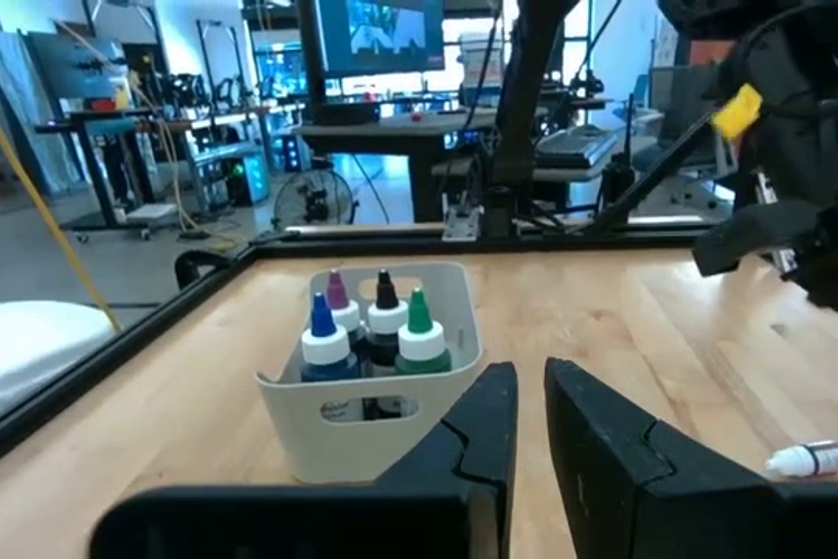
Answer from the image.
Prompt: Which way, right or left, should a helper shove the small bottle located at x=818, y=458, as seen by the camera, so the gap between it and the gripper shrinks?
Response: Left

Prompt: With x counting up from the image's left edge, would assigning the ribbed white cap located at x=325, y=350's x to the small bottle located at x=818, y=458 by mistake give an x that is too large or too small?
Response: Too small

Prompt: Using the usual image convention with the origin at the top-left corner, which has a greater row index: the small bottle located at x=818, y=458 or the ribbed white cap located at x=325, y=350?
Response: The small bottle

